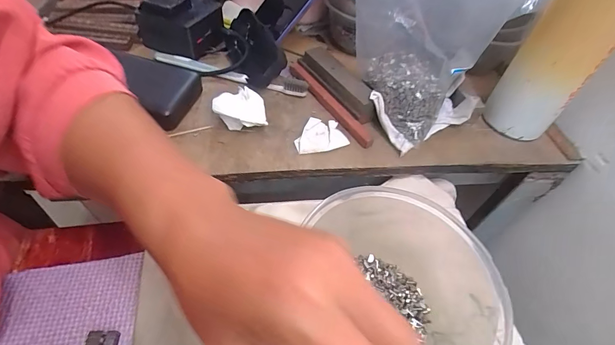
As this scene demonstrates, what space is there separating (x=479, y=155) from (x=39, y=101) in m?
0.38

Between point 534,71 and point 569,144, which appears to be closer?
point 534,71

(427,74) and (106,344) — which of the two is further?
(427,74)

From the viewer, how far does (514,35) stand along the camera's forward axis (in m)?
0.41

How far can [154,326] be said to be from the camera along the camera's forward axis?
0.814 ft

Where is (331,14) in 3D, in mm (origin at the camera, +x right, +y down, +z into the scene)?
(31, -204, 438)

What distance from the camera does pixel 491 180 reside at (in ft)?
1.40

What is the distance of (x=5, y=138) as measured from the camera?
20.7 cm

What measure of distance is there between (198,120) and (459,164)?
0.28 m

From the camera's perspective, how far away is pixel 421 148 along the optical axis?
1.194 feet

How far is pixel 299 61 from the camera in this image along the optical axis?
0.42m

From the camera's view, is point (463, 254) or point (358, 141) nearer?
point (463, 254)

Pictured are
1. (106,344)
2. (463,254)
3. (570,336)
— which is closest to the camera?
(106,344)

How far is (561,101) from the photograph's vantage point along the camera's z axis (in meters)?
0.34

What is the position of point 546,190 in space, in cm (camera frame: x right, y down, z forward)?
(28.4, 2.2, 40.3)

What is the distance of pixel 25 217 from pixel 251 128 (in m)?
0.22

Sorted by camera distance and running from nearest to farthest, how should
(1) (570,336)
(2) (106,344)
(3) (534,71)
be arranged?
(2) (106,344) → (3) (534,71) → (1) (570,336)

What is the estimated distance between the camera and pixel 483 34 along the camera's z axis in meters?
0.35

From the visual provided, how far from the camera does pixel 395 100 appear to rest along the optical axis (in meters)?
0.35

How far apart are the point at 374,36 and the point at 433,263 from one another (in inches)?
10.46

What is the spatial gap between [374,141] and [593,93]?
0.771 ft

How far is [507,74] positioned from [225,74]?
313mm

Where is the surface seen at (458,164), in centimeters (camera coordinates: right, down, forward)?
(15.9, -0.9, 35.9)
